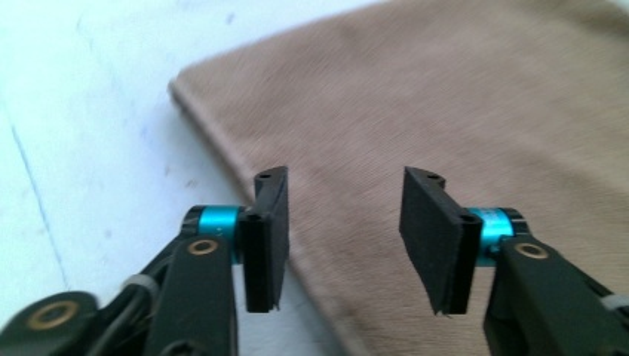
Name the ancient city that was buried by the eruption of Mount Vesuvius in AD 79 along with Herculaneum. The city was Pompeii.
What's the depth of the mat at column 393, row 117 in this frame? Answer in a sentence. The depth at the mat at column 393, row 117 is 19.1 cm.
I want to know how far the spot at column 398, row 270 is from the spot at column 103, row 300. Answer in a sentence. From the spot at column 398, row 270 to the spot at column 103, row 300 it is 12.2 cm.
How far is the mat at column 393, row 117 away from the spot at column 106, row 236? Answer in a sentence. The mat at column 393, row 117 and the spot at column 106, row 236 sit about 15.9 cm from each other.
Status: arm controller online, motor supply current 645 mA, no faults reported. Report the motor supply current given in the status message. The motor supply current is 645 mA.
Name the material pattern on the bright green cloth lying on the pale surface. The cloth is plain brown, not green.
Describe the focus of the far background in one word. Blurry
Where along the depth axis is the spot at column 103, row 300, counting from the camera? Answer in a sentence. Looking through the camera, the spot at column 103, row 300 is about 12.5 cm away.
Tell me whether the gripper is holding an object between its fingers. No, there is nothing held between the gripper's fingers.
